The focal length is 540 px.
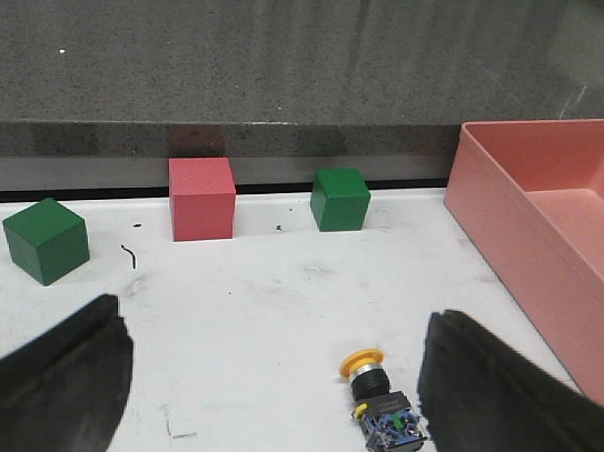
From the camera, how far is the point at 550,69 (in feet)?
2.57

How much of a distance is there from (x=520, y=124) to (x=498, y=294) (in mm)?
198

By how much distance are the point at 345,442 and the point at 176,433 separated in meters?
0.12

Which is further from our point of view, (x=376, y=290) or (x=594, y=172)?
(x=594, y=172)

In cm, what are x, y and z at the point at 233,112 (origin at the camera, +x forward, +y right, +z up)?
(56.6, -7.2, 11.8)

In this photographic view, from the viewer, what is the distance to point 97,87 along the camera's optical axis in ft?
1.84

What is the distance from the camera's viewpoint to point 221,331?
1.540 ft

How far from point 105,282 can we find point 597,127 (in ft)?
1.88

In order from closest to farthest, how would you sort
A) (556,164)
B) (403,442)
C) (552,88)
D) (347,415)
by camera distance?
(403,442) < (347,415) < (556,164) < (552,88)

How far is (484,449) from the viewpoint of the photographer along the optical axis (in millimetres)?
92

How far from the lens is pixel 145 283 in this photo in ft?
1.63

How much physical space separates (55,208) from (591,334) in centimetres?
46.7

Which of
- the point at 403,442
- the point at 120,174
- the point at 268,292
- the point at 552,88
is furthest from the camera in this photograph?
the point at 552,88

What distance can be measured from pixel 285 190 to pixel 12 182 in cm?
28.5

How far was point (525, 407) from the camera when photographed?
8.1 centimetres

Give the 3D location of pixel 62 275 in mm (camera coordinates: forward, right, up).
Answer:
(488, -215, -45)

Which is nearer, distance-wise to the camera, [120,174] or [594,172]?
[120,174]

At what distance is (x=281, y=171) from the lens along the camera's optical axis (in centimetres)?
61.1

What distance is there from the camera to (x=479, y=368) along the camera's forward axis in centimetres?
9.3

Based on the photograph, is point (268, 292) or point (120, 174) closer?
point (268, 292)

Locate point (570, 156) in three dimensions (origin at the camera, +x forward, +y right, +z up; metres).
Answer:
(0.673, 0.324, 0.085)

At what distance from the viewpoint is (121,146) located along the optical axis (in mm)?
540

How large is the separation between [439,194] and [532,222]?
172 mm
